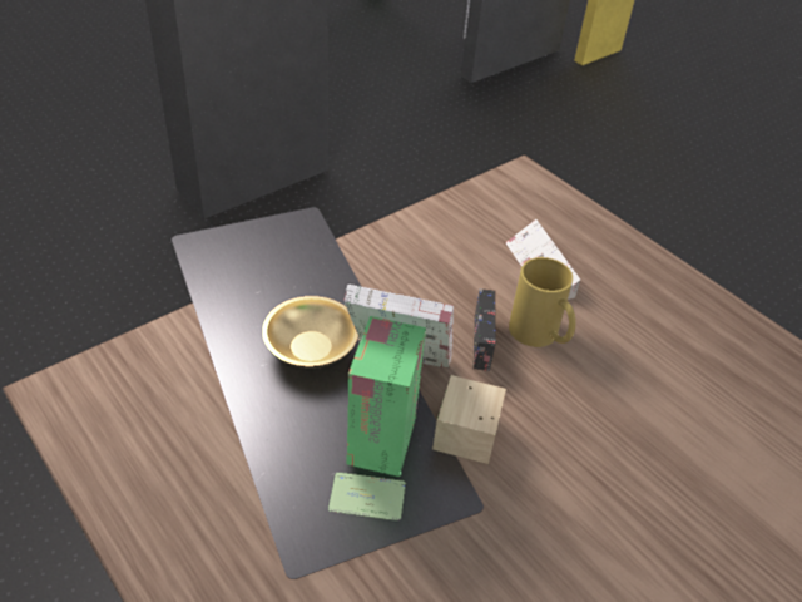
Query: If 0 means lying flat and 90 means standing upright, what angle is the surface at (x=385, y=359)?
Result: 0 degrees
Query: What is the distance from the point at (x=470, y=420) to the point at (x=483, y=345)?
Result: 140 mm
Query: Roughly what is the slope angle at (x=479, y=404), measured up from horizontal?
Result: 0 degrees
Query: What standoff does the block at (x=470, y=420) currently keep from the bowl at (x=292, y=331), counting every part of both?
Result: 143 mm
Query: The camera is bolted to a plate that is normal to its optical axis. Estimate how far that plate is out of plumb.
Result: 44 degrees
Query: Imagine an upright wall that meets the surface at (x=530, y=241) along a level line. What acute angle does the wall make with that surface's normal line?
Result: 38 degrees
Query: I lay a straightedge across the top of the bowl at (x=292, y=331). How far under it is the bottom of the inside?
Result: 34 mm
